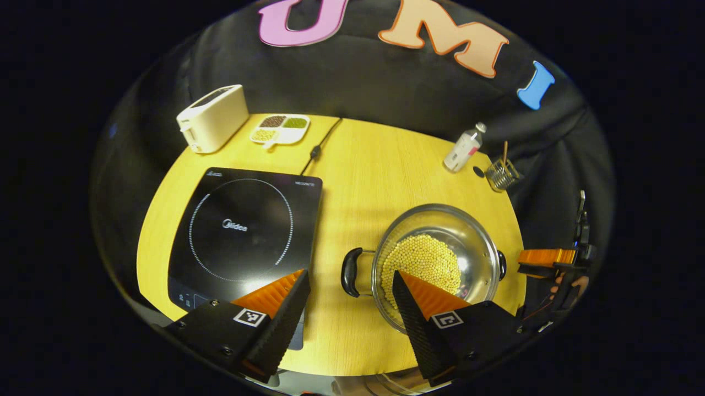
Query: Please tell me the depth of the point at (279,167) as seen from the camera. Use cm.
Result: 37.2
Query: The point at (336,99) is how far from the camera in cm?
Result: 47.7
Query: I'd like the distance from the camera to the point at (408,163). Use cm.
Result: 44.8
